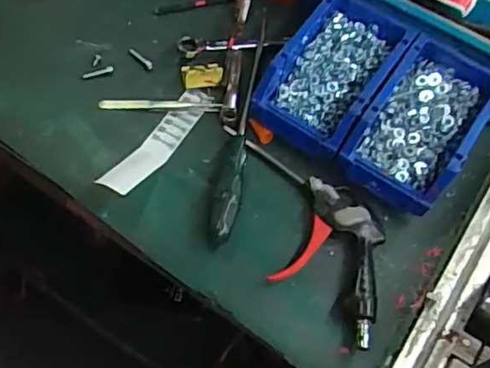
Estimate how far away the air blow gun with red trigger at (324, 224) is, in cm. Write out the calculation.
Edges: (245, 140), (367, 349)
True size across the view ≈ 22.9 cm
Size in the image = √((367 − 245)² + (349 − 140)²) = 242 px
Focal length ≈ 590 px
Depth = focal length × true size ÷ size in the image = 590 × 22.9 ÷ 242 = 55.8 cm
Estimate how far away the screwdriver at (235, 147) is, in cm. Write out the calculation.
Edges: (262, 22), (231, 231)
True size across the view ≈ 21.7 cm
Size in the image = √((262 − 231)² + (231 − 22)²) = 211 px
Depth = focal length × true size ÷ size in the image = 590 × 21.7 ÷ 211 = 60.7 cm
